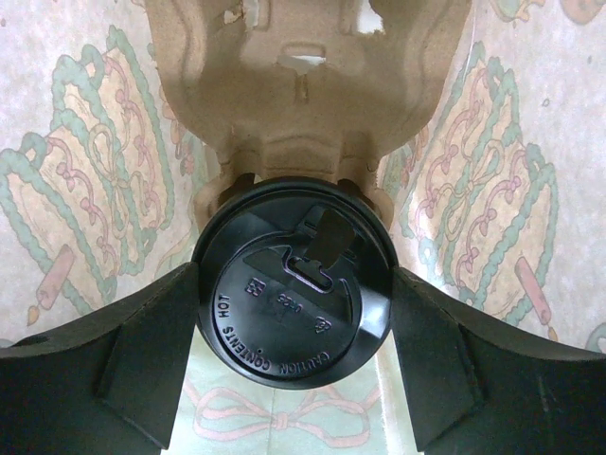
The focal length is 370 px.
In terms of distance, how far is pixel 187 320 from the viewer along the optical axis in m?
0.128

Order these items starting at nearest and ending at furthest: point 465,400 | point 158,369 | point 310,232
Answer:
point 465,400, point 158,369, point 310,232

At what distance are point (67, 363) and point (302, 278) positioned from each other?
8.9cm

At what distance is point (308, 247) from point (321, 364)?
47 millimetres

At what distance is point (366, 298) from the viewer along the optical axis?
0.463ft

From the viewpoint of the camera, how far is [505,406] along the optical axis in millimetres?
64

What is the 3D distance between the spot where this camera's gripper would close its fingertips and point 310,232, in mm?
20

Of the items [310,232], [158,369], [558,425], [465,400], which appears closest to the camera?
[558,425]

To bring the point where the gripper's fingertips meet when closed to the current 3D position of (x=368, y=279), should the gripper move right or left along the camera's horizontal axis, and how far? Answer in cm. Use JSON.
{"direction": "right", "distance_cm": 2.8}

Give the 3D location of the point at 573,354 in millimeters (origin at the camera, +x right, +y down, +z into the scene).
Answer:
(47, 22, 64)

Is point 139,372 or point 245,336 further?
point 245,336

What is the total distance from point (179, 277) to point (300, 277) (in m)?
0.044

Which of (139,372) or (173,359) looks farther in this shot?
(173,359)

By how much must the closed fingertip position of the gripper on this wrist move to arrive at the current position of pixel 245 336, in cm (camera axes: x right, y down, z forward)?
(-1.9, 2.4, -0.5)

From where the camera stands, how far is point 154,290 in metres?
0.110

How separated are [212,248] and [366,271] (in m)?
0.058

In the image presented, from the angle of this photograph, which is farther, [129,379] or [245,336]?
[245,336]

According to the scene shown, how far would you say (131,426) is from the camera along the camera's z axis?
0.086 m

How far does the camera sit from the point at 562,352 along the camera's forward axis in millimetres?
66

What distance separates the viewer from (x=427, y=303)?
10.2 cm

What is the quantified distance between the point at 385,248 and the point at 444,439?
2.64 inches

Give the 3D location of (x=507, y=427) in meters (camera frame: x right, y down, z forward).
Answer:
(0.037, 0.036, 0.066)

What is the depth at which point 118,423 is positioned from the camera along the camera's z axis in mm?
80

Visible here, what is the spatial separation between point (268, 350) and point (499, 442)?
0.092 m

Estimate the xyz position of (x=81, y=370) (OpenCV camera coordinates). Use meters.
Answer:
(-0.039, 0.026, 0.066)

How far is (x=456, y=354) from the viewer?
0.083 m
